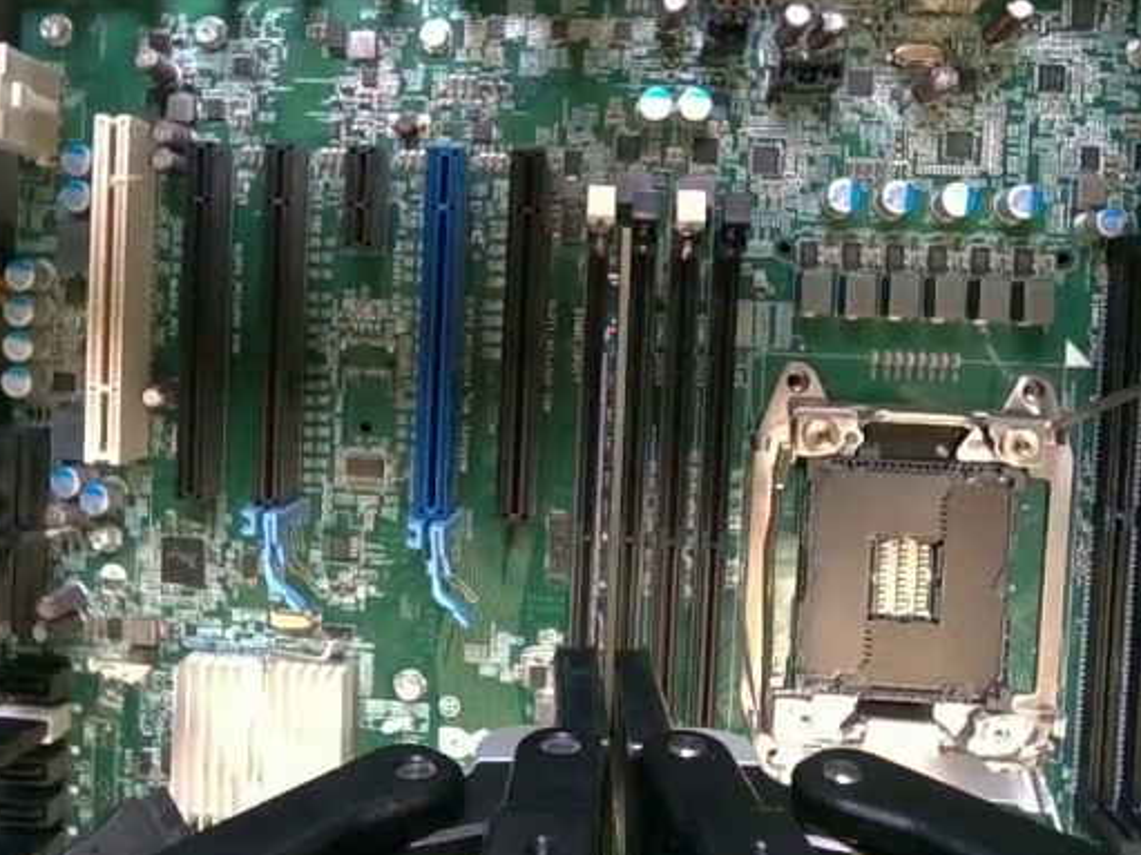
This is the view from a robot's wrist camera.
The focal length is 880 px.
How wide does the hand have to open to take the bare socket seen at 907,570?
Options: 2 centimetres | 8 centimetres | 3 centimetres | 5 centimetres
5 centimetres
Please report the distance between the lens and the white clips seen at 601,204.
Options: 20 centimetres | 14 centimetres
20 centimetres
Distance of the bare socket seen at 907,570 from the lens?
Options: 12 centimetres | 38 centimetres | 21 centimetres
21 centimetres
